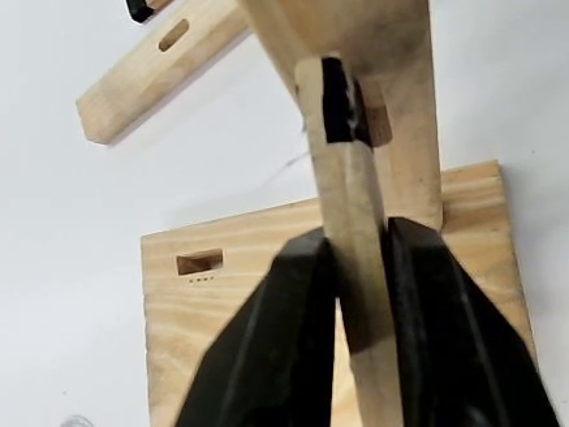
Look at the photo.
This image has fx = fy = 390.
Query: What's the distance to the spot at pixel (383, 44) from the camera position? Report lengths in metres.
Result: Roughly 0.083 metres
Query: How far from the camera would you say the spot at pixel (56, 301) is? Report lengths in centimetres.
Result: Roughly 33.8 centimetres
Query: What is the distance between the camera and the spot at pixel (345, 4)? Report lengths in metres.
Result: Roughly 0.077 metres
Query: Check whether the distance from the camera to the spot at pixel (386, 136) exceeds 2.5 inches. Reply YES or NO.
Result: YES
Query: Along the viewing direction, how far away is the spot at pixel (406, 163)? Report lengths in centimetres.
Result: Roughly 11.4 centimetres
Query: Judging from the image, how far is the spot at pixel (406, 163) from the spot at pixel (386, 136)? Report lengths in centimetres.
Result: Roughly 2.1 centimetres
